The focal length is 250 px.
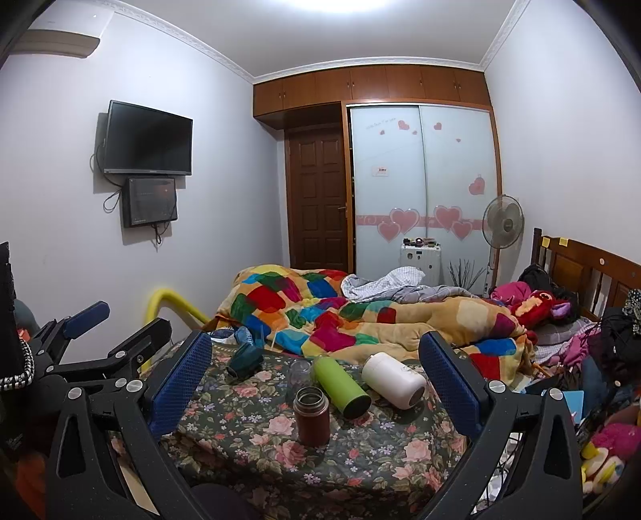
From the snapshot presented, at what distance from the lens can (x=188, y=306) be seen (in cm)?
158.1

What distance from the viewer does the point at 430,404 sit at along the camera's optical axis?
16.98 inches

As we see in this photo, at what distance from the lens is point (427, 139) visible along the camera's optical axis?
194.8 cm

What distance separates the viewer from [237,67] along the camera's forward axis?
6.058 feet

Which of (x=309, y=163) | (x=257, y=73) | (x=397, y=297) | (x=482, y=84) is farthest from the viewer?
(x=309, y=163)

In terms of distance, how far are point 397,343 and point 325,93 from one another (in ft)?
7.926

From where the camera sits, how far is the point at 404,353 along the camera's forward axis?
775 mm

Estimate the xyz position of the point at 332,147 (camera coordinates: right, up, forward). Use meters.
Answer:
(0.245, 1.462, 2.831)

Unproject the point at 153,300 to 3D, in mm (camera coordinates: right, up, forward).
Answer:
(-997, -226, 1315)

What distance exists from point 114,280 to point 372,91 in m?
2.643

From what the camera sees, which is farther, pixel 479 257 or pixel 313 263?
pixel 313 263

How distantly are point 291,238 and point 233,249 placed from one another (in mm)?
1148

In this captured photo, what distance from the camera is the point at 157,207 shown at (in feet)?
4.208

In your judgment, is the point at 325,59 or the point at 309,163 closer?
the point at 325,59

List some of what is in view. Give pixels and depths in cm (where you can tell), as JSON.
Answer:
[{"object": "bed", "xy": [361, 320], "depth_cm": 101.7}, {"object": "mug", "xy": [244, 360], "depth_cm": 57.6}, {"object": "tabletop", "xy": [257, 444], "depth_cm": 37.5}, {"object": "glass jar", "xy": [299, 372]}, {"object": "flask", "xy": [311, 416], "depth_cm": 33.9}]

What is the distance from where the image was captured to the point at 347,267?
10.171ft

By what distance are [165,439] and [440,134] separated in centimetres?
270.6

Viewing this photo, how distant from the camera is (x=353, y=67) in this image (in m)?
1.935
